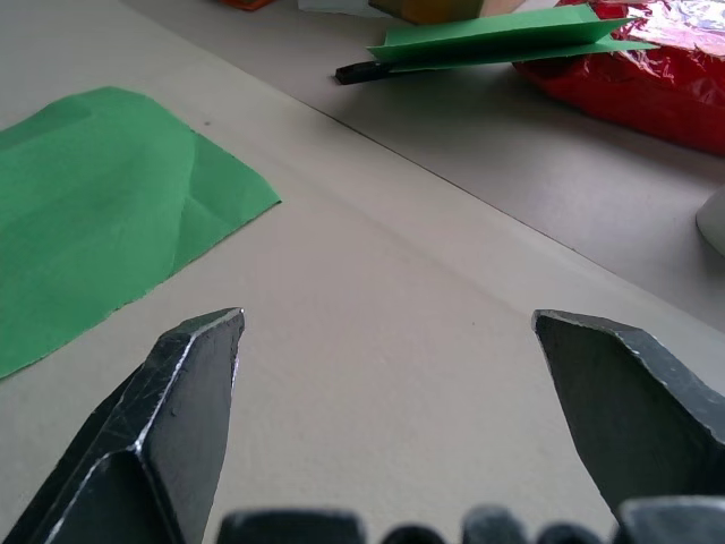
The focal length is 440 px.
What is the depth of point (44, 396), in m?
0.161
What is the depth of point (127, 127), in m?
0.252
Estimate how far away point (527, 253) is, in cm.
23.6
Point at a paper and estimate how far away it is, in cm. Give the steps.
Position in the image: (529, 34)
Opposite edges: (370, 50), (621, 25)
Size in pixels = √((621 − 370)² + (50 − 25)²) = 252 px
Real size ≈ 13.6 cm
Distance = focal length × real size / size in pixels = 440 × 13.6 / 252 = 23.7 cm
